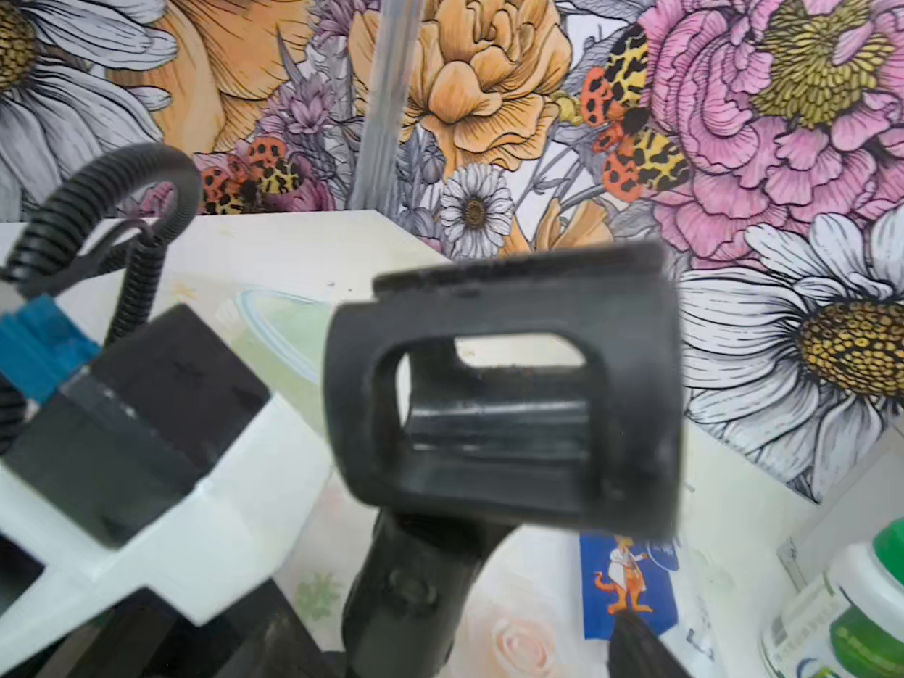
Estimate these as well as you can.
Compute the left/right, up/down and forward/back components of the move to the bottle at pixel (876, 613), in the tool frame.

Right 20.5 centimeters, down 12.2 centimeters, forward 9.8 centimeters.

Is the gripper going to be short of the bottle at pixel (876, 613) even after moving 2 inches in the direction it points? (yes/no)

Yes.

